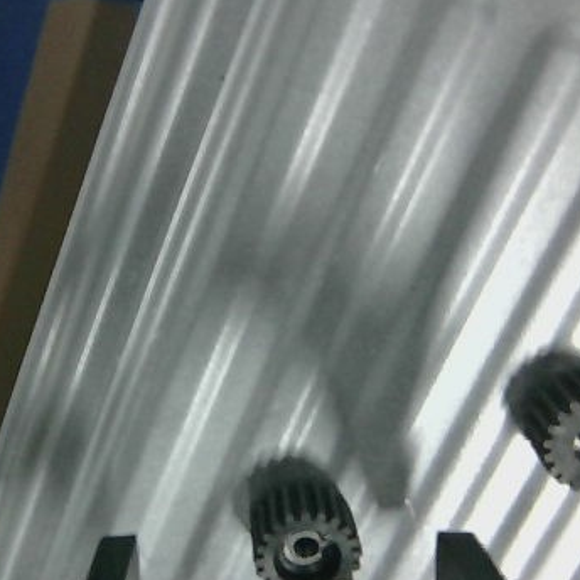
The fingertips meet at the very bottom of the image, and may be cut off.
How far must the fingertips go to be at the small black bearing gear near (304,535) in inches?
approx 0.4 inches

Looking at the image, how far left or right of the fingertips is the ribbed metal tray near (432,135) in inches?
For the ribbed metal tray: 1.0 inches to the right.

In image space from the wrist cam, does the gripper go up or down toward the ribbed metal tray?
That's a move up.

